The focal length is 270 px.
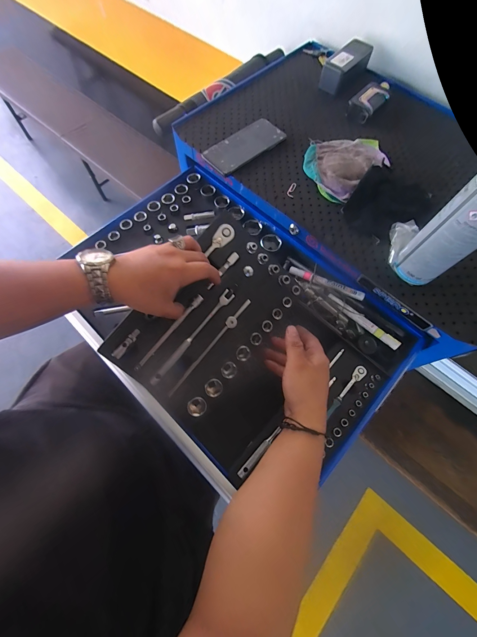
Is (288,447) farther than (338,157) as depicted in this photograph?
No

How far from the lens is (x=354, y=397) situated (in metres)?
0.430

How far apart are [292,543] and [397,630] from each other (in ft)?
3.898

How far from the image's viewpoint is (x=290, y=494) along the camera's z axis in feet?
0.954

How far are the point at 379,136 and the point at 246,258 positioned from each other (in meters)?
0.402

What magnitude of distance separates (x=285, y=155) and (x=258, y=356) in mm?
396

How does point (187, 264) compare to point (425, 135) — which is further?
point (425, 135)

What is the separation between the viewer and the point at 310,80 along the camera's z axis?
627 millimetres

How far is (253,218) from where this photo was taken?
553mm

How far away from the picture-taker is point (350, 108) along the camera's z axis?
21.77 inches

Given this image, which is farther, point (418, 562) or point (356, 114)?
point (418, 562)

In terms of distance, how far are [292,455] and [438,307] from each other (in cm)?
31.9

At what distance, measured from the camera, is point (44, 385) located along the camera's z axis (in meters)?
0.465

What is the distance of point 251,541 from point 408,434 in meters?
1.316

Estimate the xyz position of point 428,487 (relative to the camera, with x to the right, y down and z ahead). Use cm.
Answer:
(81.3, 72.2, 113.7)

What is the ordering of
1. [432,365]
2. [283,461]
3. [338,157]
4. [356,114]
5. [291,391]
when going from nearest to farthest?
[283,461] < [291,391] < [338,157] < [356,114] < [432,365]

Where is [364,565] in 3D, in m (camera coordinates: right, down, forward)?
(0.543, 1.059, 1.144)

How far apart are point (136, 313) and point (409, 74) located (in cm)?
86.7

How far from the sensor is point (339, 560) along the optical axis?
1.028 m

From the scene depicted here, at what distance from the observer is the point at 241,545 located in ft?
0.947

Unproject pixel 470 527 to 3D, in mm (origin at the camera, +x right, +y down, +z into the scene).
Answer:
(949, 852, 1087)

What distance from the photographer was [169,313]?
1.223ft

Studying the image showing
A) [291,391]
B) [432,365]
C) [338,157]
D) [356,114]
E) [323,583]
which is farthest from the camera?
[432,365]
